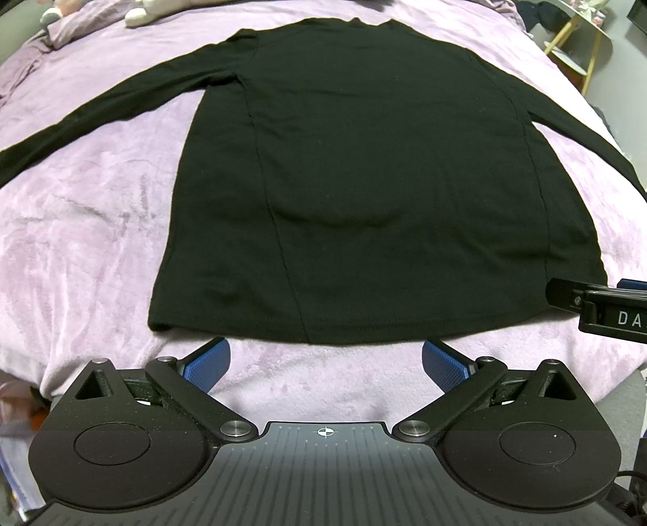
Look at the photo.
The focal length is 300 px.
Operator: How far is the purple bedspread at (x=81, y=226) from where the picture was taken?
Robot: 22.4 centimetres.
Operator: Is the surface at (x=474, y=394) more than 20 centimetres from where the picture was taken?
Robot: No.
Operator: depth from camera for the surface at (x=403, y=15)
Robot: 47.9 centimetres.
